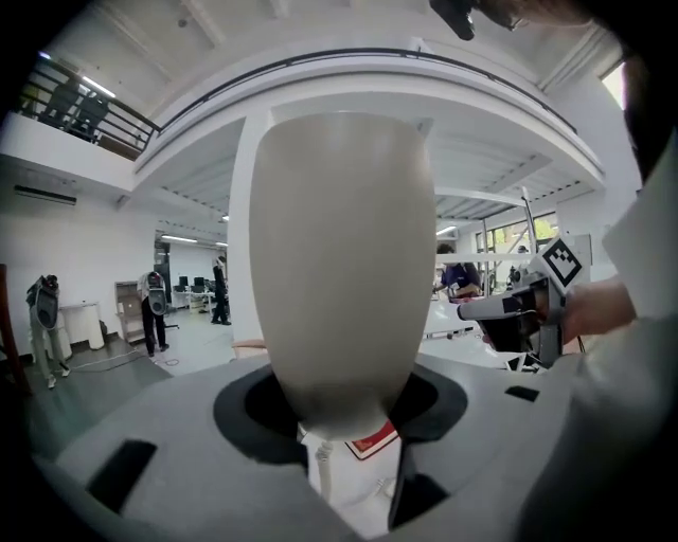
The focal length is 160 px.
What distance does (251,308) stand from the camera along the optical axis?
857 millimetres

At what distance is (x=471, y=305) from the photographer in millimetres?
176

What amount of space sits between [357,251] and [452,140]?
2.526 meters

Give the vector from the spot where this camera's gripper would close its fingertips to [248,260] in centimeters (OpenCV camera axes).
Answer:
(-53.0, -10.2, 74.5)

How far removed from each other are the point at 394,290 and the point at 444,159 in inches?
111.15

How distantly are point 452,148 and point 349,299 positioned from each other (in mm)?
2679

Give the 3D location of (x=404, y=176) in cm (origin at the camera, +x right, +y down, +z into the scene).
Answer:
(2.0, -2.8, 4.2)

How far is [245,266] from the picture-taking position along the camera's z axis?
0.857m

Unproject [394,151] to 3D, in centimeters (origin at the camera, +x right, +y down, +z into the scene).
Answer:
(1.7, -3.6, 4.1)

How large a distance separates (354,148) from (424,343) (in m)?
1.709

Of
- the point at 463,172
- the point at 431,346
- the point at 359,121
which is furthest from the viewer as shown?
the point at 463,172

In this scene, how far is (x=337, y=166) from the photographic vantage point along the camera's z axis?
0.131 ft

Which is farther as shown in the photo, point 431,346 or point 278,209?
point 431,346

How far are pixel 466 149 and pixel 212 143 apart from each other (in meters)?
3.072

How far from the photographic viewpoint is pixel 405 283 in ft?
0.151

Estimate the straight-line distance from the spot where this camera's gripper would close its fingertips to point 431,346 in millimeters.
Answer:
1568

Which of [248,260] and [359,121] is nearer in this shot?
[359,121]

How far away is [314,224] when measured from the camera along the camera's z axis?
4.2 centimetres

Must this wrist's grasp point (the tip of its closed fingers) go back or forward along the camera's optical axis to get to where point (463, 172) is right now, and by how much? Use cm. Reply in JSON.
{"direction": "forward", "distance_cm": 188.7}

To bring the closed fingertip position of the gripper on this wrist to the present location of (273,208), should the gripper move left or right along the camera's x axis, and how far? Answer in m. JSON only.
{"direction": "left", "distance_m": 0.027}

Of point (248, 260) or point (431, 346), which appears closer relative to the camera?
point (248, 260)

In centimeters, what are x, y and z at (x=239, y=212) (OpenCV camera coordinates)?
(-60.4, -35.2, 86.1)

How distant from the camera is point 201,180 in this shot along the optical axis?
6.264 ft

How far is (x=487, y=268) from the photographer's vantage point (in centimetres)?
133.5

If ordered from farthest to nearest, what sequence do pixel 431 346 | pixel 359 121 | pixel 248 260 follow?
1. pixel 431 346
2. pixel 248 260
3. pixel 359 121

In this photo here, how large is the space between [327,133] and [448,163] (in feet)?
9.660

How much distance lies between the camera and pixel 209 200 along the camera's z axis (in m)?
2.617
